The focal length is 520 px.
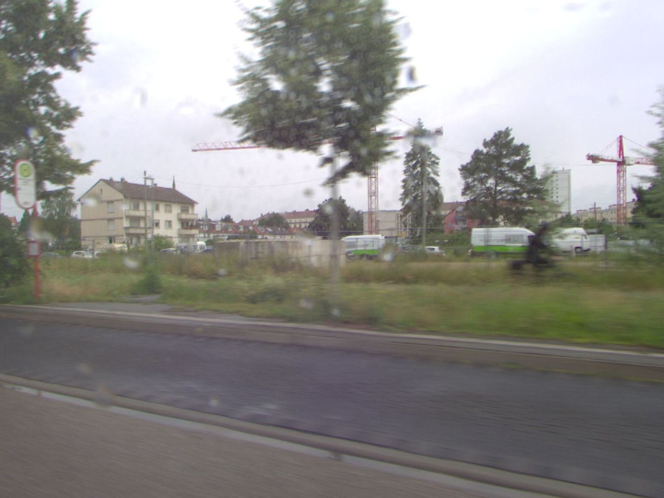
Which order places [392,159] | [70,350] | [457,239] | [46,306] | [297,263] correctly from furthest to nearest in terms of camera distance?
[457,239] → [297,263] → [46,306] → [392,159] → [70,350]

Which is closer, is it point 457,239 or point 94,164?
point 94,164

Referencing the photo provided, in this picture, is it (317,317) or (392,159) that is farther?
(392,159)

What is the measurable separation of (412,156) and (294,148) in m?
71.2

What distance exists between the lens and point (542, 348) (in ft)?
22.3

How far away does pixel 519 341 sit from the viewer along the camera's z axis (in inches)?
291

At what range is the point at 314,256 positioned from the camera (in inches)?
1036

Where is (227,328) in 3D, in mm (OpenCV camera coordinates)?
(-1708, 1248, 8317)

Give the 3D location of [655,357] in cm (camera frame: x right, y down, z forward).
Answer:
(374, 121, 635)

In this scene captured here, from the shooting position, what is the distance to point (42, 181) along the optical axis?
13.5 meters

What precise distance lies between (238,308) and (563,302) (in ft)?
20.3

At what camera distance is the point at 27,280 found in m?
13.1

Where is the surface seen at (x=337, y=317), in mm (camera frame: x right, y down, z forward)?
(71, 1111, 8799)

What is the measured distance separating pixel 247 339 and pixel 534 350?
4.06 m

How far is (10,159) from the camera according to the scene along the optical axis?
1335cm

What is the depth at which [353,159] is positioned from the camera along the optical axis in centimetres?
894

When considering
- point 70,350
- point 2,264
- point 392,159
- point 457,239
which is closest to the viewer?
point 70,350

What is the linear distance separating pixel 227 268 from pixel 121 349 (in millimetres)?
14660

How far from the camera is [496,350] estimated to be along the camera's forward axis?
6.61 metres

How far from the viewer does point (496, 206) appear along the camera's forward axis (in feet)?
243

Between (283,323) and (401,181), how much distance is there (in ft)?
241

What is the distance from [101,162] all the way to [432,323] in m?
9.82
